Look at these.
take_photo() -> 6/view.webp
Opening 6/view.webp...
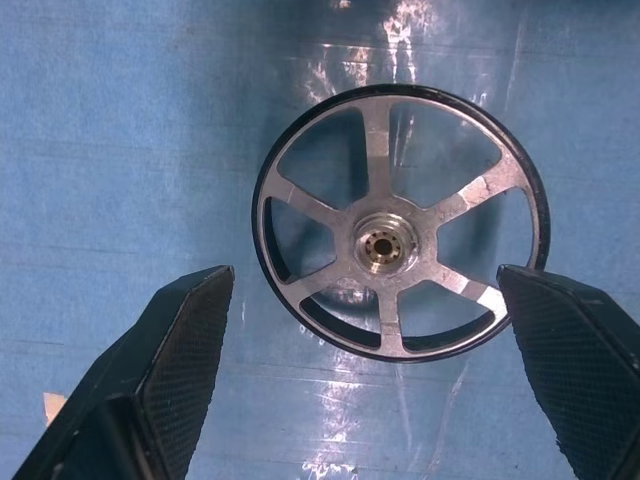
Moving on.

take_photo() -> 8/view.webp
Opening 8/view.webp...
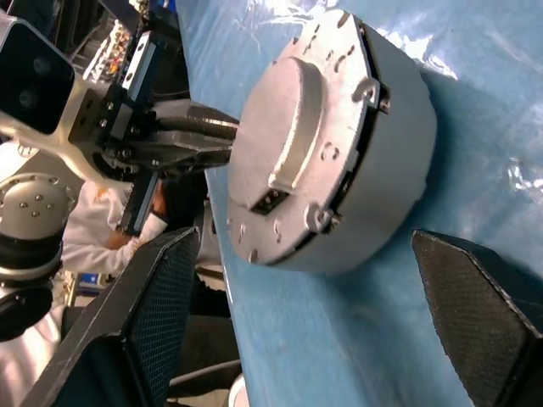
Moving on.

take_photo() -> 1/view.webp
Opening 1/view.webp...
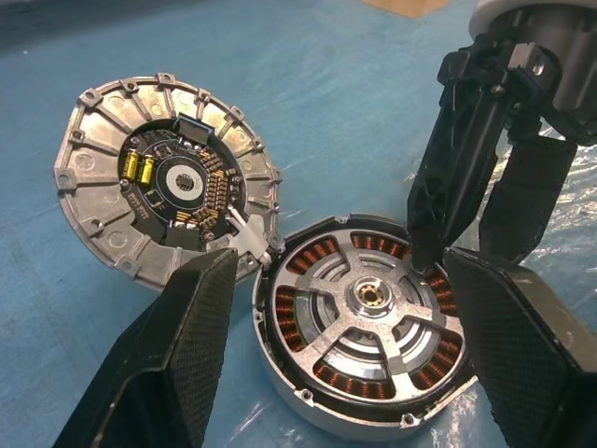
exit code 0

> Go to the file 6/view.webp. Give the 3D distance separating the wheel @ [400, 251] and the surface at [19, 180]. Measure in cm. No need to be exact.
14 centimetres
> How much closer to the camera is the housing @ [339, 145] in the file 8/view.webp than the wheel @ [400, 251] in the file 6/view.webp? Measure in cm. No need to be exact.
3 centimetres
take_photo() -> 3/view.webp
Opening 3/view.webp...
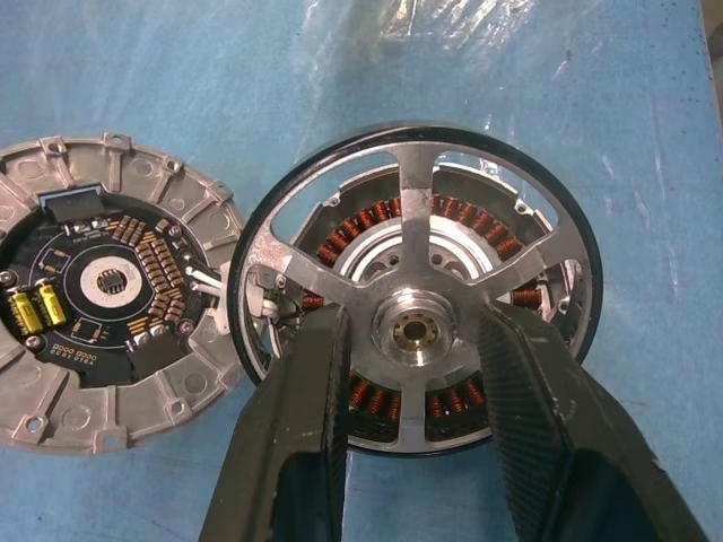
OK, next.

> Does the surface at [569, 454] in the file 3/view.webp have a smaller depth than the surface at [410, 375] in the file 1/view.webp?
yes
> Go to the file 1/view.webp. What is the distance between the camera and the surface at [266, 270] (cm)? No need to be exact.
16 centimetres
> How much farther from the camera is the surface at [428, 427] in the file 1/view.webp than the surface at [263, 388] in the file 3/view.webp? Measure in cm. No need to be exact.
8 centimetres
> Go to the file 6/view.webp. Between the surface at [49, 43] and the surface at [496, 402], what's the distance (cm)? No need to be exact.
21 centimetres
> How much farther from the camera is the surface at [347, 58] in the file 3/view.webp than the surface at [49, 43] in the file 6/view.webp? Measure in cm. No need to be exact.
11 centimetres
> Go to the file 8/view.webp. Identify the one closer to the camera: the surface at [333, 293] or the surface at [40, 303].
the surface at [333, 293]
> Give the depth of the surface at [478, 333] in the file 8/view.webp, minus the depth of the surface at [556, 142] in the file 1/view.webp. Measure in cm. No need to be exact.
-8 centimetres
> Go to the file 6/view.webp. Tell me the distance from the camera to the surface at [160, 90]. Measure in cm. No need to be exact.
13 centimetres
